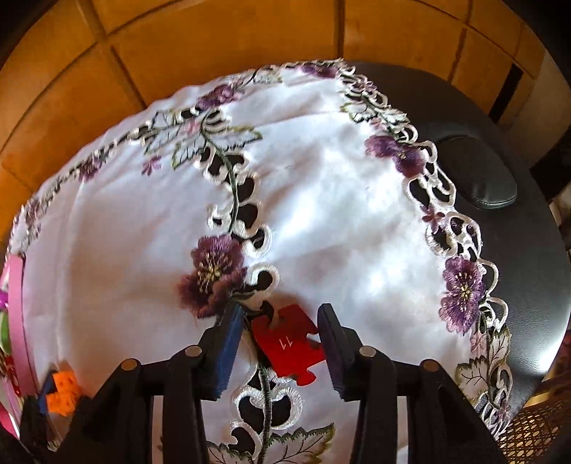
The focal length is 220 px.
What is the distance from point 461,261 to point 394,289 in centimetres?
6.9

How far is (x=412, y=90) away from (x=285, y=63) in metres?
0.198

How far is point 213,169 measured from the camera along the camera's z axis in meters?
0.187

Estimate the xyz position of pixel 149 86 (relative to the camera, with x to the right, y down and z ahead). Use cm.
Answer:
(-23.4, -26.4, 27.3)

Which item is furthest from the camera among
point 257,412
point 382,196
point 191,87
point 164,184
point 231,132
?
point 191,87

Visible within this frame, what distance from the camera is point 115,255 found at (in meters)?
0.157

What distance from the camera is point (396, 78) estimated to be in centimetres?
25.8

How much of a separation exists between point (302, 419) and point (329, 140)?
0.220 meters

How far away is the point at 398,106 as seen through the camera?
0.219 meters

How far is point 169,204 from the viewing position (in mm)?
175

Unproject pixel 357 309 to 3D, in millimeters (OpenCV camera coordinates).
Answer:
(45, 48, 127)

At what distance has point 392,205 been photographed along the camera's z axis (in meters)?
0.159

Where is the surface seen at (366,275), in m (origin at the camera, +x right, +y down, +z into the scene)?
(0.054, 0.028, 0.137)

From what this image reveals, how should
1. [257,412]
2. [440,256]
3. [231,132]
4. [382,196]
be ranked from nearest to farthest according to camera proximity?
1. [257,412]
2. [440,256]
3. [382,196]
4. [231,132]

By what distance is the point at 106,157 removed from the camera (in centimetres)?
22.0

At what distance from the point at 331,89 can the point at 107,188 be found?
297 mm

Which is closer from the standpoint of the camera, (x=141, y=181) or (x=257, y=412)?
(x=257, y=412)

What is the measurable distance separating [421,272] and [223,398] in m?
0.158

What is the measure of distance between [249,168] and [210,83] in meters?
0.205

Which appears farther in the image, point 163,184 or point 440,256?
point 163,184

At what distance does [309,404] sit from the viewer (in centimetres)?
10.2

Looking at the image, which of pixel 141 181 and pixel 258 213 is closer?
pixel 258 213

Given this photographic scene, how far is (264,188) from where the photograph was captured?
171 millimetres
